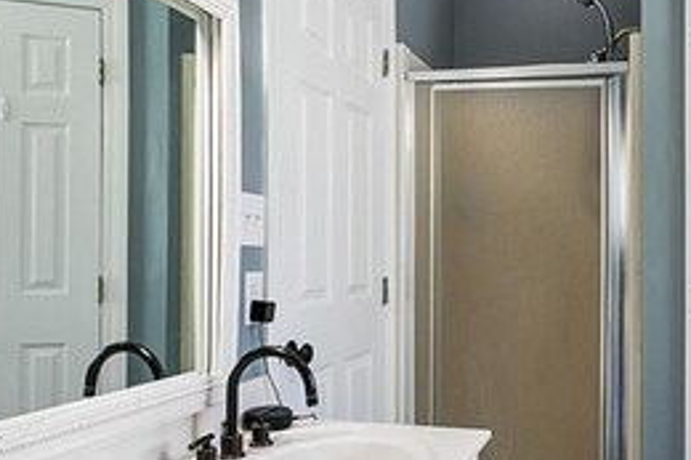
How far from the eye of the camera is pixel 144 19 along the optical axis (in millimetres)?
1410

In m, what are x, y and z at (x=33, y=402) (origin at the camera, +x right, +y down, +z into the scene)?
(-0.42, 0.25, 1.15)

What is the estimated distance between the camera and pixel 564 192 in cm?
257

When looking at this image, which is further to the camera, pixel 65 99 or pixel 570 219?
pixel 570 219

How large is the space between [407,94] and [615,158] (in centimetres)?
80

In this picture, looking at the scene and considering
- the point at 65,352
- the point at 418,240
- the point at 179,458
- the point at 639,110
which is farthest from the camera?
the point at 418,240

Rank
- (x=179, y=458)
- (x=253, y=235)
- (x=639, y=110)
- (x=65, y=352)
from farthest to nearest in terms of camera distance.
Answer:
1. (x=639, y=110)
2. (x=253, y=235)
3. (x=179, y=458)
4. (x=65, y=352)

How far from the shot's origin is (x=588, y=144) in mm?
2542

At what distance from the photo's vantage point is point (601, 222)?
2.48 meters

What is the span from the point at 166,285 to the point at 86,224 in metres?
0.22

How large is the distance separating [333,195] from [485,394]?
3.36ft

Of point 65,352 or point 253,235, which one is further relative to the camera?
point 253,235

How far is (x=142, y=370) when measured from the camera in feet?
4.48

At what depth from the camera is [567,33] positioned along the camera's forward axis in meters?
3.34

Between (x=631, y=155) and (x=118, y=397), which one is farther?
(x=631, y=155)

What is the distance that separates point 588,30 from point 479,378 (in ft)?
5.74

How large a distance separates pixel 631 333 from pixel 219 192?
148 centimetres

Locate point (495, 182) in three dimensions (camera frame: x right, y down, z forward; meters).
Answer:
(0.58, -0.18, 2.69)

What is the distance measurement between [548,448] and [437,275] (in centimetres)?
77

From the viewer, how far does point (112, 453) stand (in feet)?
4.22

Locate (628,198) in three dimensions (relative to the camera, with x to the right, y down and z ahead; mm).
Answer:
(989, -113, 2388)

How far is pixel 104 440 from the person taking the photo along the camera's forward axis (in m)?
1.25

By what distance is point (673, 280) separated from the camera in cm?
218
